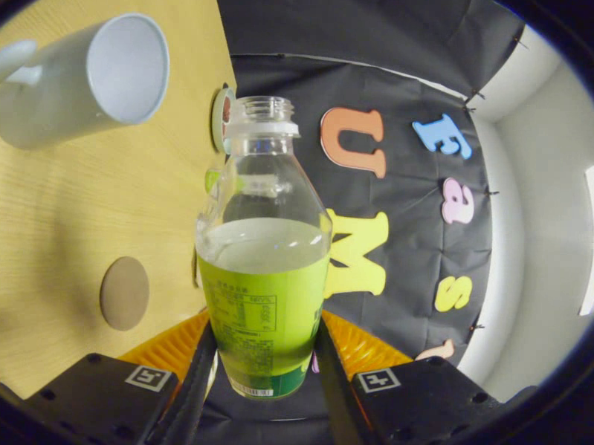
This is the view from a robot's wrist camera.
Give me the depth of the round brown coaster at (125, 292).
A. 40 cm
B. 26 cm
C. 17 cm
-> B
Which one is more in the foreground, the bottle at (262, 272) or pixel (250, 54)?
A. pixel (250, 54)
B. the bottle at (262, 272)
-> B
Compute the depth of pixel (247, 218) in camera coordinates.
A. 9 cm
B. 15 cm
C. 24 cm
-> A
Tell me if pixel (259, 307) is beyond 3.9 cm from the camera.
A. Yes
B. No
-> A
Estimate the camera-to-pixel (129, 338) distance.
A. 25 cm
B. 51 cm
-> A
